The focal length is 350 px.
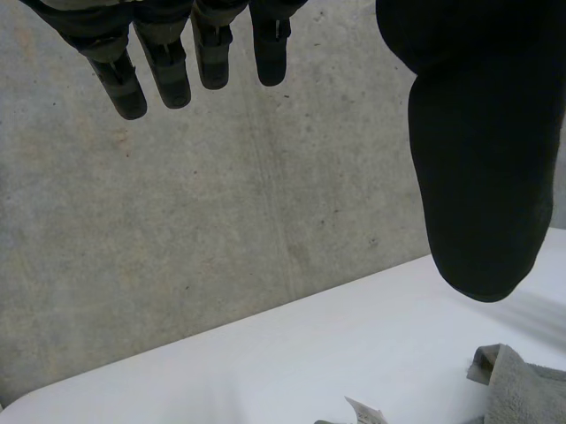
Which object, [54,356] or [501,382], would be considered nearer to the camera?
[501,382]

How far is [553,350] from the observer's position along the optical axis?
1.452 feet

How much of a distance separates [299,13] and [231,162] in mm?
326

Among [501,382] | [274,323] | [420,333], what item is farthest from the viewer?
[274,323]

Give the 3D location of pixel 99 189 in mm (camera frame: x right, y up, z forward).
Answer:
(-332, 46, 622)

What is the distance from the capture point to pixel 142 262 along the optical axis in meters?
0.660

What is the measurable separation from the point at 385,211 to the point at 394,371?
40.4cm

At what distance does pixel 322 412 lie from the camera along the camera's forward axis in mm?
430

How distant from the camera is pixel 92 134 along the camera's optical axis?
23.93 inches

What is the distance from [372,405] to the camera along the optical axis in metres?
0.423

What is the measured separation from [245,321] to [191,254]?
0.579ft

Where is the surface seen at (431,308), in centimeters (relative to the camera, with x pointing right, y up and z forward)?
(25.8, -16.5, 60.6)

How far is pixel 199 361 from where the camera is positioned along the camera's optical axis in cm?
60.5

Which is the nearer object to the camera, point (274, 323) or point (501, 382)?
point (501, 382)

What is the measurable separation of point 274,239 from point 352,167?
23.3 cm

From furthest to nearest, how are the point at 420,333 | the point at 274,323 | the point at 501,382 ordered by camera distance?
the point at 274,323, the point at 420,333, the point at 501,382

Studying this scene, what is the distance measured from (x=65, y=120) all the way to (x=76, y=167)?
0.081 meters

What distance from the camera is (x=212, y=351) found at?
2.059 ft

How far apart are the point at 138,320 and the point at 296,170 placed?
43.3cm

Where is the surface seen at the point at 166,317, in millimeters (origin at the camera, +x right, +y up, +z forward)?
(-232, -204, 685)

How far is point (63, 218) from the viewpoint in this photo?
61.1cm

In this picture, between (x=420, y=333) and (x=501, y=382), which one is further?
(x=420, y=333)

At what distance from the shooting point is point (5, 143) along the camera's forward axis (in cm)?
57.3
